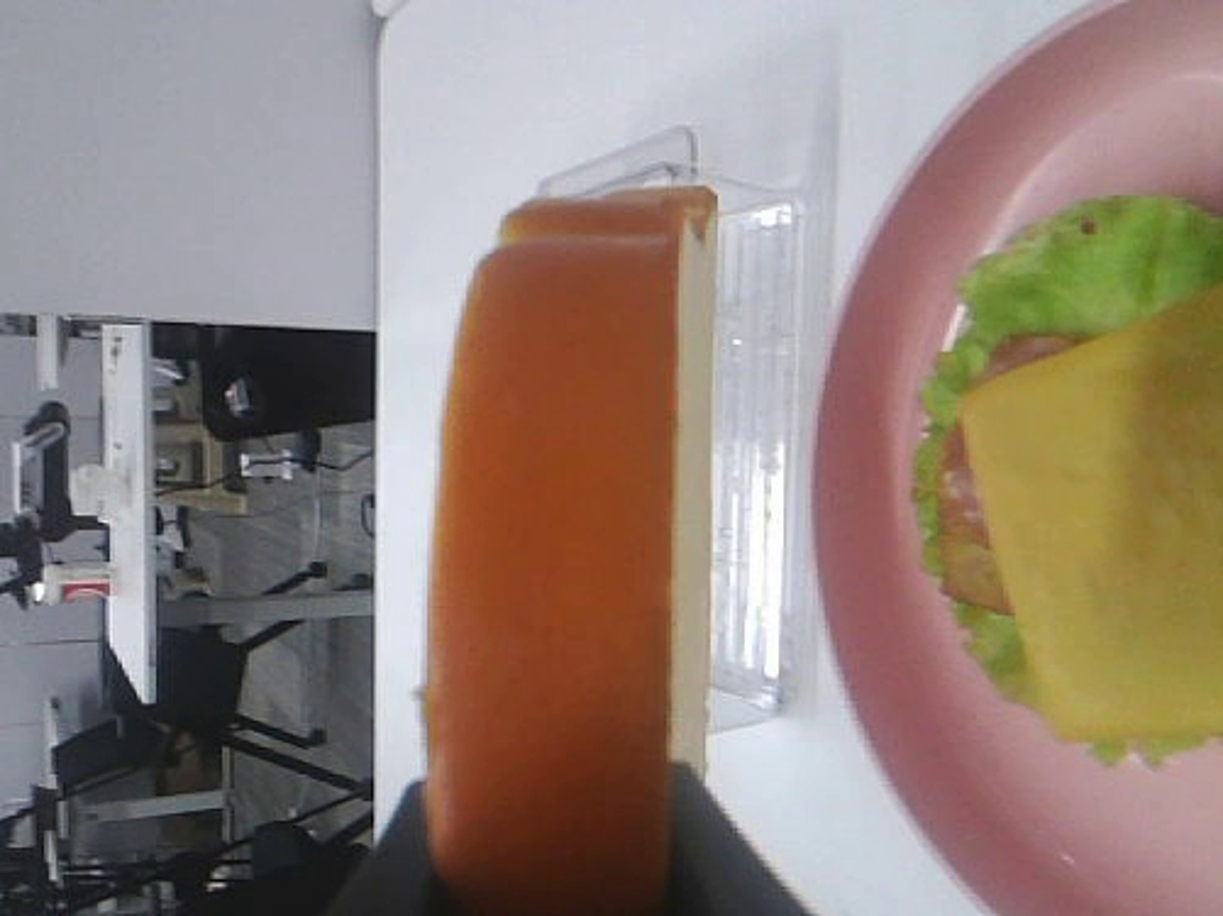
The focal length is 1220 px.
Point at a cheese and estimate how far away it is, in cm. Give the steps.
Pixel: (1143, 453)
Opposite edges: (1133, 326), (1133, 736)
Span in the image = 736 - 326 = 410 px
Real span: about 8.3 cm
Depth = focal length * real span / span in the image = 1220 * 8.3 / 410 = 24.7 cm
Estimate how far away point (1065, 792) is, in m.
0.29
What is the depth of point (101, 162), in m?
0.77
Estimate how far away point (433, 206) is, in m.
0.73
